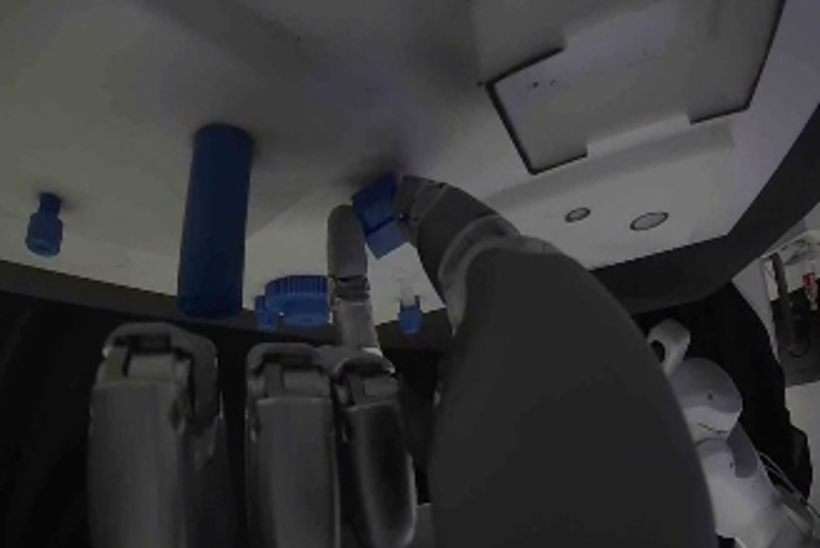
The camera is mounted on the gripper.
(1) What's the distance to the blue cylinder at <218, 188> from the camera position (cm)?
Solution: 6.9 cm.
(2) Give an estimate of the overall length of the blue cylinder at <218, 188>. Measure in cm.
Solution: Approximately 3.7 cm.
